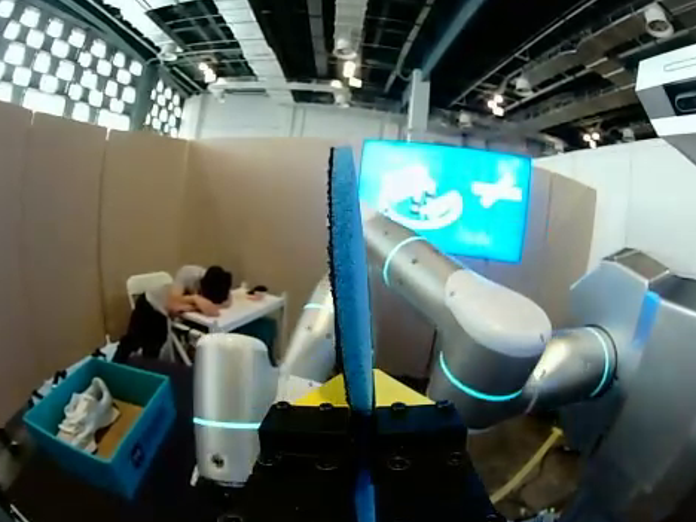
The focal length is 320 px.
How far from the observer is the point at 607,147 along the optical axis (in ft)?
7.055

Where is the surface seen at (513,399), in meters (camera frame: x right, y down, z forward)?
(0.203, 0.175, 0.325)

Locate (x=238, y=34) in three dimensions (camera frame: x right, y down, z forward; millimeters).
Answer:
(-1903, -3761, 4052)

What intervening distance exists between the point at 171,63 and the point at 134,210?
18.768ft

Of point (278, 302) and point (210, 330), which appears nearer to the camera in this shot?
point (210, 330)

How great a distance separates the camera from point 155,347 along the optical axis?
6.011 feet

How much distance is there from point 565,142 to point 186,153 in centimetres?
768.9

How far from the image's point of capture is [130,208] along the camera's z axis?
2.073 m

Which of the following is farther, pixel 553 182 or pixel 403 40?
pixel 403 40

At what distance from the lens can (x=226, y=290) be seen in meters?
1.896

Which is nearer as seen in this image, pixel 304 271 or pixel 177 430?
pixel 177 430

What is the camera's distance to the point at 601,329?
1.251ft

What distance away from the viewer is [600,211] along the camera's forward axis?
2.257 metres

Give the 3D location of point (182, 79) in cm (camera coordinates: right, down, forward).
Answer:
(-417.2, -440.9, 603.5)

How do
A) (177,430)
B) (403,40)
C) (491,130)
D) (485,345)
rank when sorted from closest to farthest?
(485,345)
(177,430)
(403,40)
(491,130)

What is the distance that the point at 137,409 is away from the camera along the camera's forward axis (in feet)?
2.335

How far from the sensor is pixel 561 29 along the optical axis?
9.528 feet

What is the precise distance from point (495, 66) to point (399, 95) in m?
2.701

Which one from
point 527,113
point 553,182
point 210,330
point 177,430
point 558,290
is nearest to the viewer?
point 177,430

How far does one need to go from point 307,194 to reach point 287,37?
4.605 m

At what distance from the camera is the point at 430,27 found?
4.179 m

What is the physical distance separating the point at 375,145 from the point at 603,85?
17.009ft

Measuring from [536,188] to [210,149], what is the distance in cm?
265.2
